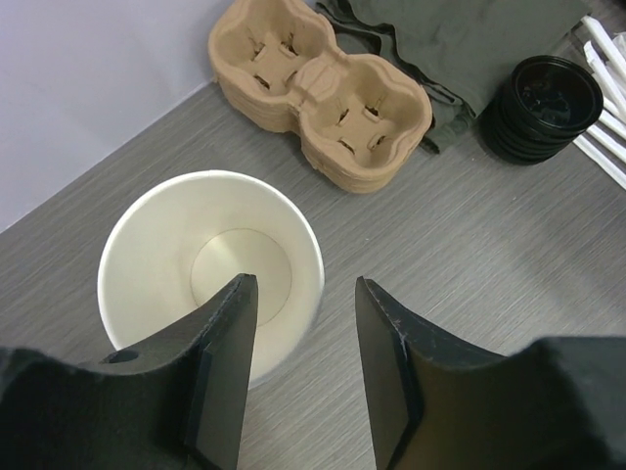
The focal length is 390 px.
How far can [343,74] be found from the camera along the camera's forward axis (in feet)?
1.171

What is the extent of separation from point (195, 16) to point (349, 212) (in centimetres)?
25.3

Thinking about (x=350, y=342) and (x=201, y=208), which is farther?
(x=350, y=342)

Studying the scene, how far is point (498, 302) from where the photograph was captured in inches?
16.58

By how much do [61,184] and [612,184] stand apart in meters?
0.638

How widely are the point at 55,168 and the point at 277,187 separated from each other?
24.5 centimetres

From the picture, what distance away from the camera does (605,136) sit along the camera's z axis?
43.7 centimetres

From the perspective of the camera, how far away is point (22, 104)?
0.328 m

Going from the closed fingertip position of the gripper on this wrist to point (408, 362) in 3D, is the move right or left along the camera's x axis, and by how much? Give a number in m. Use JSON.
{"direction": "right", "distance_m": 0.022}

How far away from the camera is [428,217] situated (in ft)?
1.429

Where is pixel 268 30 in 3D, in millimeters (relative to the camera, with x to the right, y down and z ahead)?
(-46, -207, 383)

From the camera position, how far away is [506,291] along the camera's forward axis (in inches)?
16.63

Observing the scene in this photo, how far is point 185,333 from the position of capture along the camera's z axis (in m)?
0.088

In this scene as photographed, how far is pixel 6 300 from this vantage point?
1.430 ft

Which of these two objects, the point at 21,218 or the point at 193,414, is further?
the point at 21,218

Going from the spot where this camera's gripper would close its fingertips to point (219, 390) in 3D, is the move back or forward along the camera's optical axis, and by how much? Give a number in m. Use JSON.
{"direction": "back", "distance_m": 0.059}

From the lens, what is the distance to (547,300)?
0.420 m

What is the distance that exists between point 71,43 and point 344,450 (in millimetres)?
459

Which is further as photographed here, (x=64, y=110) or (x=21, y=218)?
(x=21, y=218)

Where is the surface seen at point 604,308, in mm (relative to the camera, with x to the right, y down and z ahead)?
(319, 79, 417)

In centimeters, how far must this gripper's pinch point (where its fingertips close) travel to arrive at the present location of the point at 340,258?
28.5

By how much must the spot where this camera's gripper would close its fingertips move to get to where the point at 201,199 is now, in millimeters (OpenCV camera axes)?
(-46, -35, 18)

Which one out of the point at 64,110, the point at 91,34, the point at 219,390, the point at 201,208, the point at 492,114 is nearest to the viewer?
the point at 219,390

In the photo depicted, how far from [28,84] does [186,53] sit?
14.9cm

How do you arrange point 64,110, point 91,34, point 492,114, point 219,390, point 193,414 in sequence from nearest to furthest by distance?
point 193,414 < point 219,390 < point 91,34 < point 64,110 < point 492,114

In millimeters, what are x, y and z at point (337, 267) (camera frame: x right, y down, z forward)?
(27, 34, 431)

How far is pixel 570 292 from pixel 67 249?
572mm
